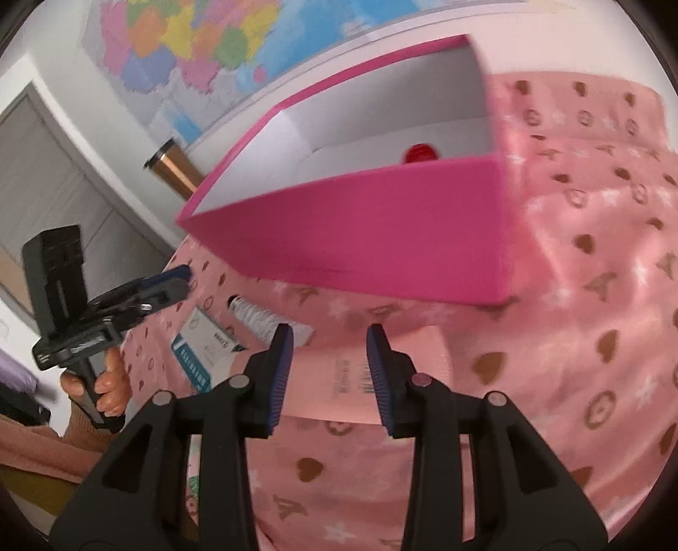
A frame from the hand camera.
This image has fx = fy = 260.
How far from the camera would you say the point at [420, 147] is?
8.0 inches.
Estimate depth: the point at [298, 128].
14.4 inches.
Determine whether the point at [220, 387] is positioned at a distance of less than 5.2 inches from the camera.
Yep.
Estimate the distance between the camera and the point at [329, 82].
10.9 inches.
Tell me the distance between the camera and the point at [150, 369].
11.8 inches.
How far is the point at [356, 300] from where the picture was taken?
7.8 inches.
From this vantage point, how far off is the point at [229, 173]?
11.5 inches.
